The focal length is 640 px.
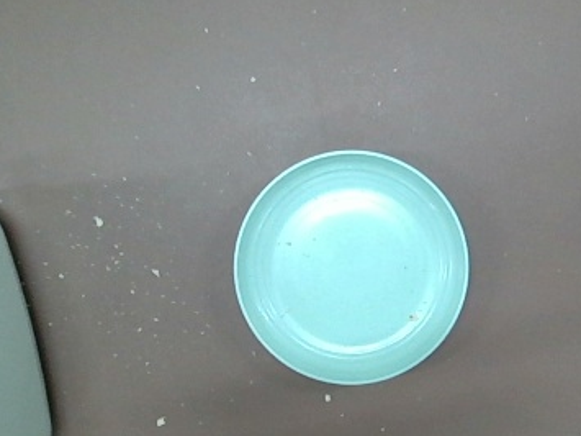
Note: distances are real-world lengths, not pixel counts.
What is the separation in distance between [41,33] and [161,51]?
0.331 ft

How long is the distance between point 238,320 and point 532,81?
33.1 centimetres

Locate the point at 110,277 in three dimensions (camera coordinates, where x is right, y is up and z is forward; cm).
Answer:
(-15.6, -5.4, 57.2)

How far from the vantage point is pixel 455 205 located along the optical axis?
0.550 m

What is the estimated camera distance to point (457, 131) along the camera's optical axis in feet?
1.805

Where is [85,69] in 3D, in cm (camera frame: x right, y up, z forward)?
(-17.1, 12.3, 57.4)

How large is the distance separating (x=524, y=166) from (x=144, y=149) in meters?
0.330

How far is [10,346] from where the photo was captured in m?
0.522

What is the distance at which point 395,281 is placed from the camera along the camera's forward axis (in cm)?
54.7

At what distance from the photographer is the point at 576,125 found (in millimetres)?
542

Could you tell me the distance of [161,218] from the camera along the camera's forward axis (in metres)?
0.569

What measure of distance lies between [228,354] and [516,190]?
0.293 metres

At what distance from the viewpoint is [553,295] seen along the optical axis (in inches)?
21.35

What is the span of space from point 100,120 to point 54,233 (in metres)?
0.106

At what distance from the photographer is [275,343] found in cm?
54.4

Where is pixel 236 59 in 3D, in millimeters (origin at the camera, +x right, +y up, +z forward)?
(-44, 133, 565)

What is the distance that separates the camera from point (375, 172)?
1.775 feet

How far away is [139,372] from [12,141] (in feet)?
0.743
